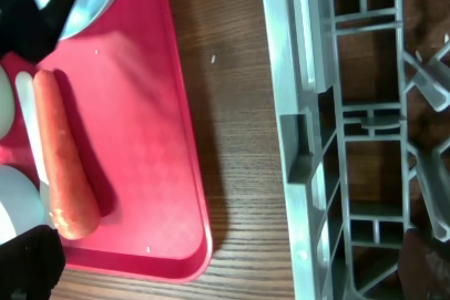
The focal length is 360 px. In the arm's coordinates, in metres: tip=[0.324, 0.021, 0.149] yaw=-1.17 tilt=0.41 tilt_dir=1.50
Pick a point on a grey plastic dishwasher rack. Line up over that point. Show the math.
Grey plastic dishwasher rack: pixel (315, 114)
Where the gripper would land: (277, 167)
Gap right in the image ≈ 0.011 m
Gap up in the image ≈ 0.017 m
Image right, in the arm's axes = (cos(yaw), sin(yaw)) = (cos(-1.17), sin(-1.17)) = (0.390, -0.921)
Image up, in the arm's axes = (-sin(yaw), cos(yaw)) = (0.921, 0.390)
Move = gap right · image right + gap up · image up = 0.011 · (0.390, -0.921) + 0.017 · (0.921, 0.390) = (0.020, -0.004) m
New position = tip + move = (0.324, 0.021) + (0.020, -0.004) = (0.344, 0.017) m
Length of the move = √(0.020² + (-0.004)²) = 0.02040 m
Lined up before moving (within 0.02 m)? 0.02040 ≥ 0.02, so no
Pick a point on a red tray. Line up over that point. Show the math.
Red tray: pixel (115, 64)
Where the gripper would land: (277, 167)
Gap right in the image ≈ -0.158 m
Gap up in the image ≈ 0.024 m
Image right, in the arm's axes = (cos(yaw), sin(yaw)) = (cos(-1.17), sin(-1.17)) = (0.390, -0.921)
Image up, in the arm's axes = (-sin(yaw), cos(yaw)) = (0.921, 0.390)
Move = gap right · image right + gap up · image up = -0.158 · (0.390, -0.921) + 0.024 · (0.921, 0.390) = (-0.040, 0.155) m
New position = tip + move = (0.324, 0.021) + (-0.040, 0.155) = (0.284, 0.176) m
Length of the move = √((-0.040)² + 0.155²) = 0.160 m
Lined up before moving (within 0.02 m)? 0.160 ≥ 0.02, so no
